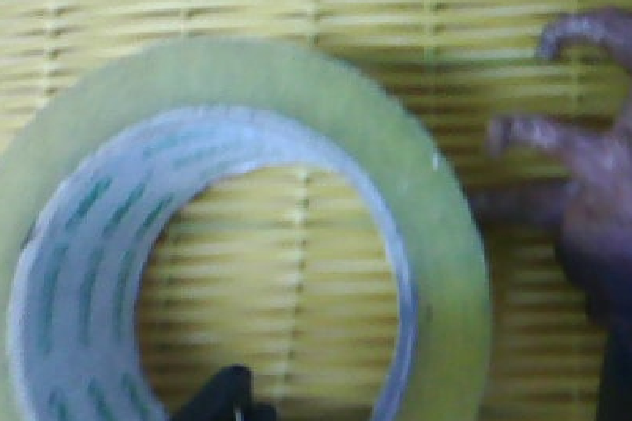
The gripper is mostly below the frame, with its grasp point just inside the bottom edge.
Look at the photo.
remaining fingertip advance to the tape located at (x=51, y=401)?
38 millimeters
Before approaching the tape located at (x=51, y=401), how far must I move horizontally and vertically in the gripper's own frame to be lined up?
left by 78 millimeters, then down by 23 millimeters
